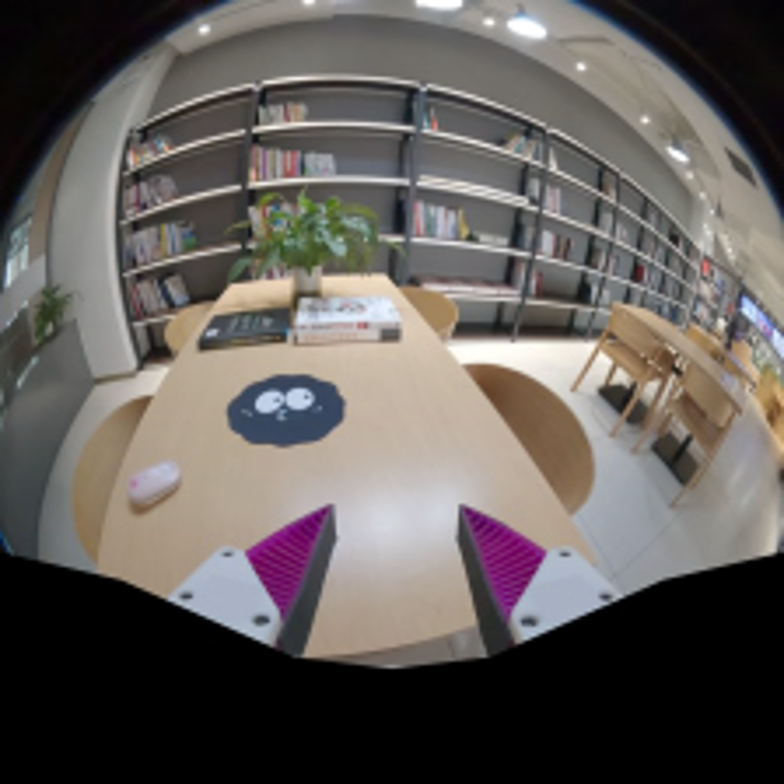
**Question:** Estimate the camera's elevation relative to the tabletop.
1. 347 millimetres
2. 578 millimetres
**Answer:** 1

